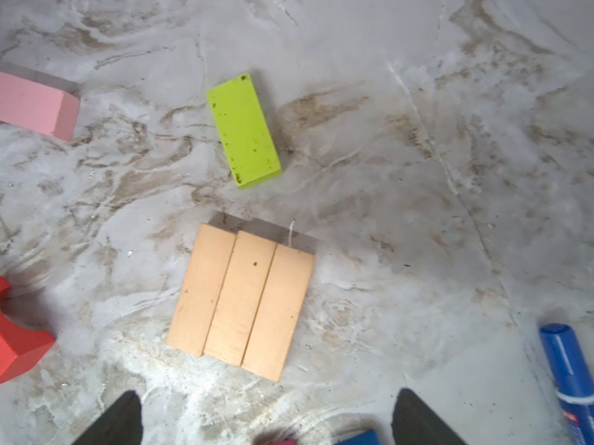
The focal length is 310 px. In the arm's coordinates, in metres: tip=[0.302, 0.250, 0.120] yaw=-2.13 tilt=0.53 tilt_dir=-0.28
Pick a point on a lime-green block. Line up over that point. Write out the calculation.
Lime-green block: at (249, 147)
Going straight down, the gripper lands at: (288, 330)
Error right in the picture ≈ -0.023 m
Error up in the picture ≈ 0.103 m
Picture right, in the arm's axes = (cos(yaw), sin(yaw)) = (cos(-2.13), sin(-2.13)) = (-0.531, -0.848)
Picture up, in the arm's axes = (-sin(yaw), cos(yaw)) = (0.848, -0.531)
Move = error right · picture right + error up · picture up = -0.023 · (-0.531, -0.848) + 0.103 · (0.848, -0.531) = (0.100, -0.035) m
New position = tip + move = (0.302, 0.250) + (0.100, -0.035) = (0.402, 0.215) m
Length of the move = √(0.100² + (-0.035)²) = 0.106 m
Lined up before the move (within 0.02 m)? 0.106 ≥ 0.02, so no
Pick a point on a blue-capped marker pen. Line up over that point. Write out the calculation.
Blue-capped marker pen: at (593, 435)
Going straight down, the gripper lands at: (288, 330)
Error right in the picture ≈ 0.160 m
Error up in the picture ≈ -0.046 m
Picture right, in the arm's axes = (cos(yaw), sin(yaw)) = (cos(-2.13), sin(-2.13)) = (-0.531, -0.848)
Picture up, in the arm's axes = (-sin(yaw), cos(yaw)) = (0.848, -0.531)
Move = error right · picture right + error up · picture up = 0.160 · (-0.531, -0.848) + (-0.046) · (0.848, -0.531) = (-0.124, -0.111) m
New position = tip + move = (0.302, 0.250) + (-0.124, -0.111) = (0.178, 0.139) m
Length of the move = √((-0.124)² + (-0.111)²) = 0.166 m
Lined up before the move (within 0.02 m)? 0.166 ≥ 0.02, so no
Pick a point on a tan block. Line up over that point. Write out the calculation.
Tan block: at (213, 247)
Going straight down, the gripper lands at: (288, 330)
Error right in the picture ≈ -0.047 m
Error up in the picture ≈ 0.046 m
Picture right, in the arm's axes = (cos(yaw), sin(yaw)) = (cos(-2.13), sin(-2.13)) = (-0.531, -0.848)
Picture up, in the arm's axes = (-sin(yaw), cos(yaw)) = (0.848, -0.531)
Move = error right · picture right + error up · picture up = -0.047 · (-0.531, -0.848) + 0.046 · (0.848, -0.531) = (0.064, 0.015) m
New position = tip + move = (0.302, 0.250) + (0.064, 0.015) = (0.366, 0.265) m
Length of the move = √(0.064² + 0.015²) = 0.066 m
Lined up before the move (within 0.02 m)? 0.066 ≥ 0.02, so no
